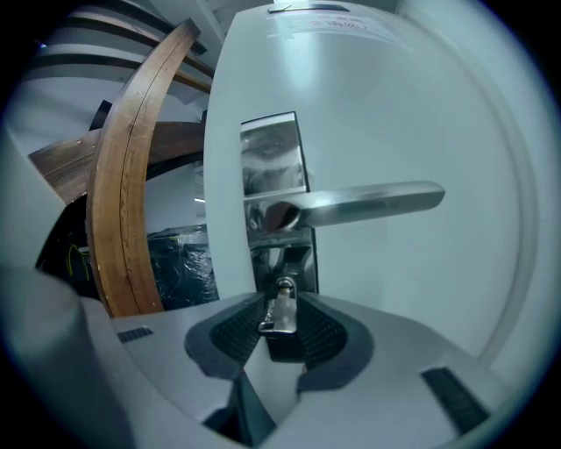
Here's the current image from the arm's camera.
Operator: Tell which is farther away: the spot at column 306, row 245 or the spot at column 214, row 251.
Robot: spot at column 214, row 251
Operator: Give a pixel on a small silver key, and its distance along the optical axis in inches.
Robot: column 281, row 312, 3.9 inches
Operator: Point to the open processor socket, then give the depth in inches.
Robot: no open processor socket visible
Operator: Pick the farther one: the spot at column 388, row 122 or the spot at column 202, row 268.
Robot: spot at column 202, row 268
Operator: What is the distance between the camera and the keyhole cylinder? Measure in inches. Digits only.
Robot: 4.8
